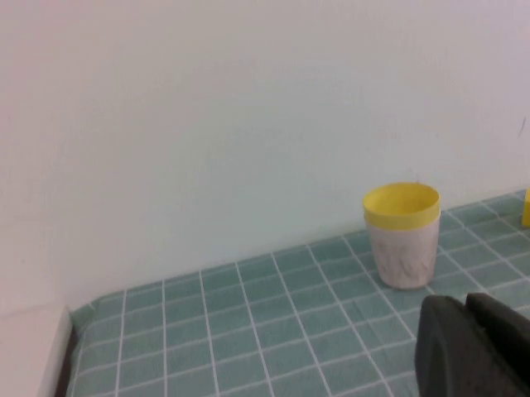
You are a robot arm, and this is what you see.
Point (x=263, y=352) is 0 mm above the counter.
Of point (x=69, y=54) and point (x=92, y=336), point (x=69, y=54) is higher.
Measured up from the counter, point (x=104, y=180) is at 157 mm.
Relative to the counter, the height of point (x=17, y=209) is 145 mm.
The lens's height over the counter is 363 mm.
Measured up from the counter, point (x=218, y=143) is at 172 mm.
